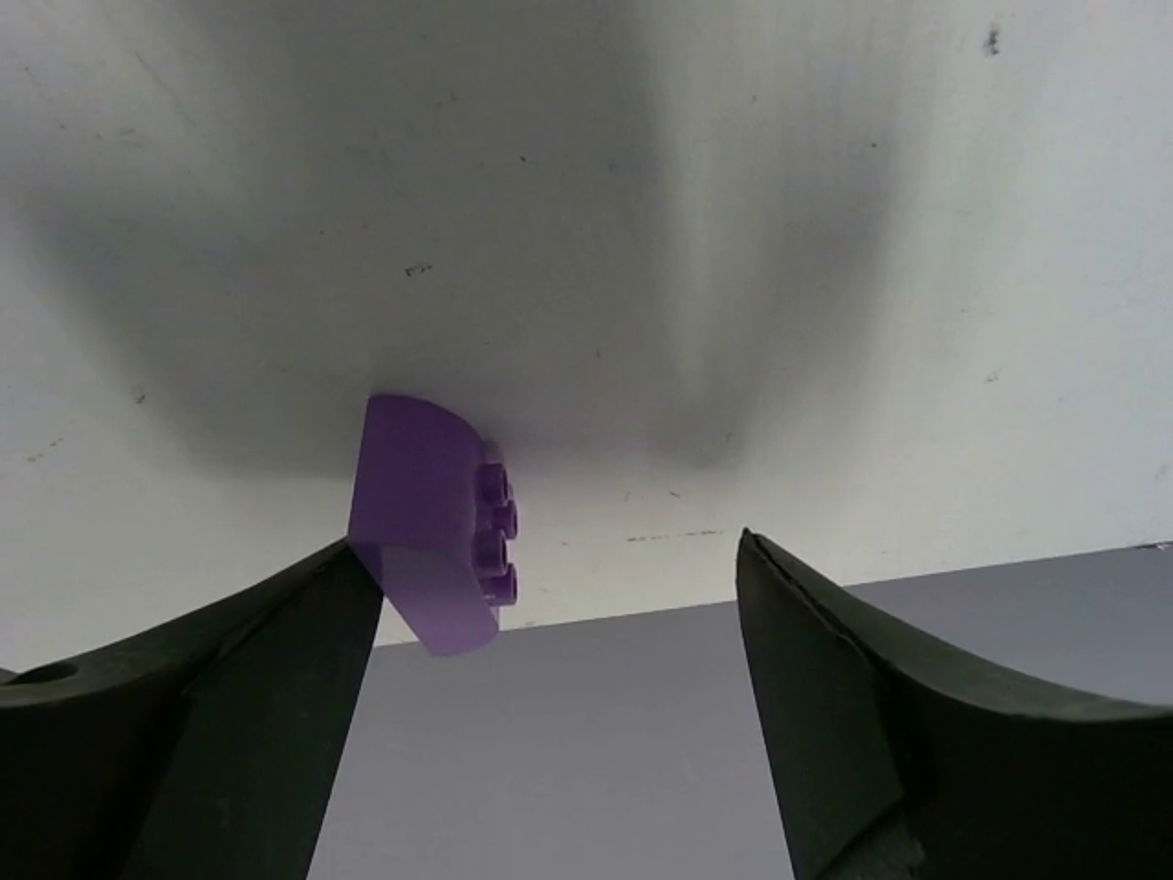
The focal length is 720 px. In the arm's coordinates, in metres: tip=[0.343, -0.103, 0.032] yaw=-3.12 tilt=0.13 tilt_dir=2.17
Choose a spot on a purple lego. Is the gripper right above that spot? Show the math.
Purple lego: pixel (433, 512)
Going straight down, the gripper lands at: (552, 435)
Offset right in the image ~ -0.022 m
Offset up in the image ~ 0.015 m (measured parallel to the ground, though from here the point appears below the landing spot)
Image right, in the arm's axes = (cos(yaw), sin(yaw)) = (cos(-3.12), sin(-3.12)) = (-1.000, -0.022)
Image up, in the arm's axes = (-sin(yaw), cos(yaw)) = (0.022, -1.000)
Move = offset right * image right + offset up * image up = -0.022 * (-1.000, -0.022) + 0.015 * (0.022, -1.000) = (0.022, -0.015) m
Goal = tip + move = (0.343, -0.103) + (0.022, -0.015) = (0.365, -0.118) m
Length of the move = sqrt(0.022**2 + (-0.015)**2) = 0.027 m
Lined up (within 0.02 m)? 0.027 >= 0.02, so no
